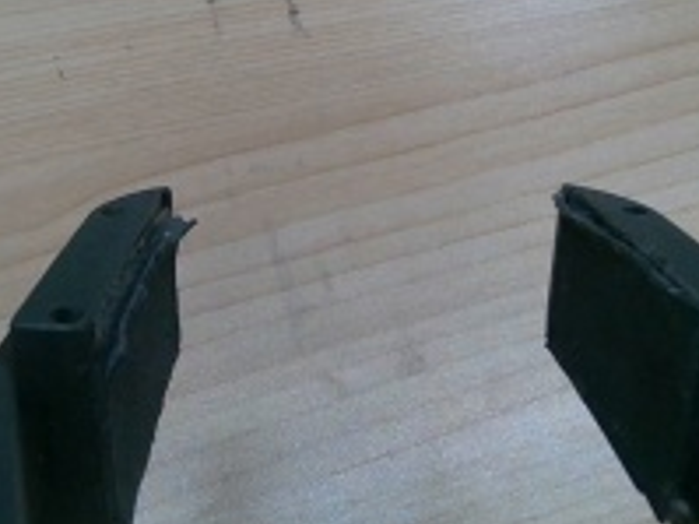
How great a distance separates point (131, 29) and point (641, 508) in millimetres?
163

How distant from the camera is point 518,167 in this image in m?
0.18

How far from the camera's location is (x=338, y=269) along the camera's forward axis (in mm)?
167

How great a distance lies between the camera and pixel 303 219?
17.3 cm

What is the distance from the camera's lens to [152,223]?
3.66 inches

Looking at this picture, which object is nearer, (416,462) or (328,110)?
(416,462)

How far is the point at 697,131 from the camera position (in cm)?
18.9

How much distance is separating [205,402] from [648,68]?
139 millimetres

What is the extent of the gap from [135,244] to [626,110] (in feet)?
0.47

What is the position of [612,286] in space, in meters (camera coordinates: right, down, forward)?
(0.030, 0.003, 0.091)

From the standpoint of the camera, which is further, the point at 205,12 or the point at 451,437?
the point at 205,12

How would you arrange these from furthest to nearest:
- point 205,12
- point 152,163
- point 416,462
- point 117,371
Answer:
point 205,12, point 152,163, point 416,462, point 117,371

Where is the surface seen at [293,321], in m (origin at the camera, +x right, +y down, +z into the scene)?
(-0.012, 0.012, 0.161)

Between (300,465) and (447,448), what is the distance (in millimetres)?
28

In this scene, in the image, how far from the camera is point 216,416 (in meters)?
0.15

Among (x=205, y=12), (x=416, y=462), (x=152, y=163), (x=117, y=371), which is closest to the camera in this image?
(x=117, y=371)

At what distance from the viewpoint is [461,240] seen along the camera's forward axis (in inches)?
6.77

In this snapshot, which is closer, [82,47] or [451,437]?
[451,437]

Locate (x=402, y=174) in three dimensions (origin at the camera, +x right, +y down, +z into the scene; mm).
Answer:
(12, -21, 180)

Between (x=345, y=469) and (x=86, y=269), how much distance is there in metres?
0.08

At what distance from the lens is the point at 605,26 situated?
0.20 metres

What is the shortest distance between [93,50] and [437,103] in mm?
92

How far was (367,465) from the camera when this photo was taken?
0.15 m
